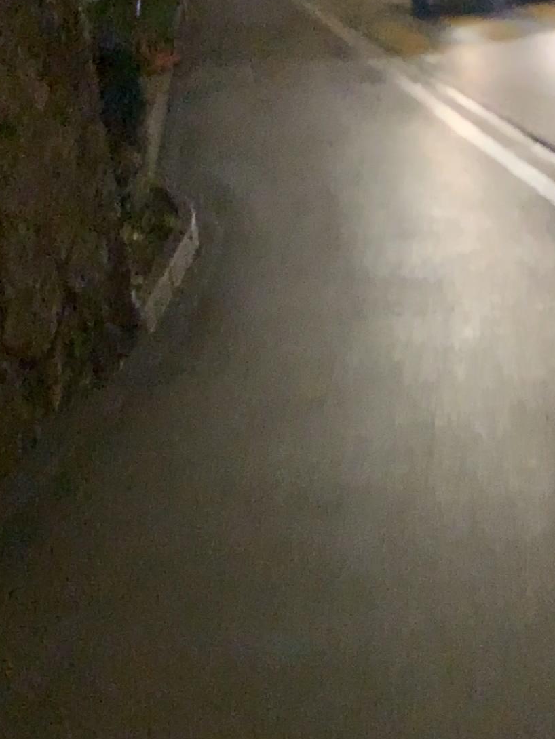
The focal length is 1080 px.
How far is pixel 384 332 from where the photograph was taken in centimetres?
399

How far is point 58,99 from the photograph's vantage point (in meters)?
3.65

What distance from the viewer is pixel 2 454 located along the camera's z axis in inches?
126

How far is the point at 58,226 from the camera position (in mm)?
3612

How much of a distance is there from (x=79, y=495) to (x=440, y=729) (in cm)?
139

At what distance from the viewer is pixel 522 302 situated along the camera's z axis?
4.18 metres

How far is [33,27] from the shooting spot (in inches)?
137

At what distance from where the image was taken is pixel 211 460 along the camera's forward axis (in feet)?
10.3

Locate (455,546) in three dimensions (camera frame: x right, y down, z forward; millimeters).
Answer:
(435, 433, 2590)

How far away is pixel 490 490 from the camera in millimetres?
2827

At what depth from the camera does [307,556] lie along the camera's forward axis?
8.56ft

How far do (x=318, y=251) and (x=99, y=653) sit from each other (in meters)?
2.98

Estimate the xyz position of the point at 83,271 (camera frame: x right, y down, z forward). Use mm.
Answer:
(-669, -337, 3818)

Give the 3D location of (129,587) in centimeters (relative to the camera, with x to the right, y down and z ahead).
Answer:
(-35, 52, 256)
